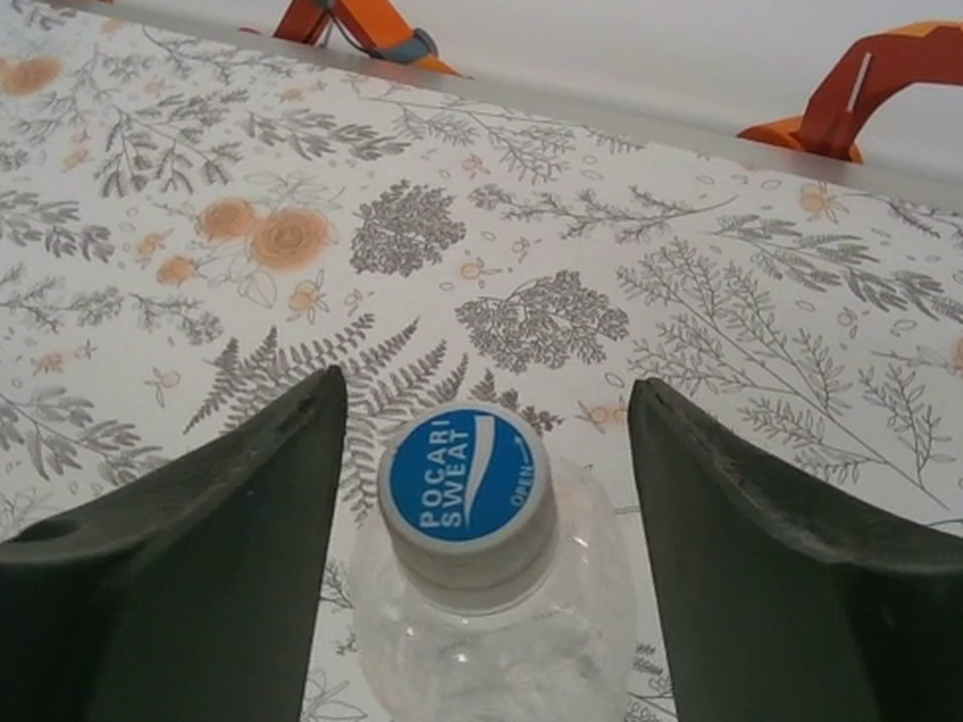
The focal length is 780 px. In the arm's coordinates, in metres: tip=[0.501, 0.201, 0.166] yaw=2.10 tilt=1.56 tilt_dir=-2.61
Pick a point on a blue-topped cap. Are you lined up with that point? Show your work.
Blue-topped cap: pixel (469, 491)
Where the gripper would land if lowered vertically: (542, 633)
Error right in the picture ≈ -0.001 m
Error up in the picture ≈ -0.025 m (as if seen from straight overhead; perspective puts the point's pixel above the landing spot)
Picture right, in the arm's axes = (cos(yaw), sin(yaw)) = (cos(2.10), sin(2.10)) = (-0.505, 0.863)
Picture up, in the arm's axes = (-sin(yaw), cos(yaw)) = (-0.863, -0.505)
Move = error right × picture right + error up × picture up = -0.001 × (-0.505, 0.863) + (-0.025) × (-0.863, -0.505) = (0.022, 0.012) m
Target = tip + move = (0.501, 0.201) + (0.022, 0.012) = (0.523, 0.213) m
Distance to move = √(0.022² + 0.012²) = 0.025 m
Lined up (within 0.02 m)? 0.025 ≥ 0.02, so no
